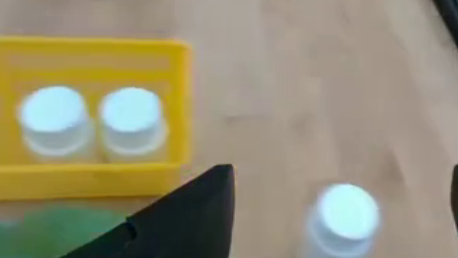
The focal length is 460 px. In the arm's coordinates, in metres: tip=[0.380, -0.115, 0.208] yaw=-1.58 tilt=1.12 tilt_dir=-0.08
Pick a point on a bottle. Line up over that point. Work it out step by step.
Bottle: pixel (343, 217)
Going straight down, the gripper lands: below the image
Gap right in the image ~ 0.038 m
Gap up in the image ~ 0.074 m
Image right, in the arm's axes = (cos(yaw), sin(yaw)) = (cos(-1.58), sin(-1.58)) = (-0.009, -1.000)
Image up, in the arm's axes = (-sin(yaw), cos(yaw)) = (1.000, -0.009)
Move = gap right * image right + gap up * image up = 0.038 * (-0.009, -1.000) + 0.074 * (1.000, -0.009) = (0.074, -0.039) m
Goal = tip + move = (0.380, -0.115) + (0.074, -0.039) = (0.454, -0.154) m
Length of the move = sqrt(0.074**2 + (-0.039)**2) = 0.084 m
Lined up before moving (within 0.02 m)? 0.084 >= 0.02, so no
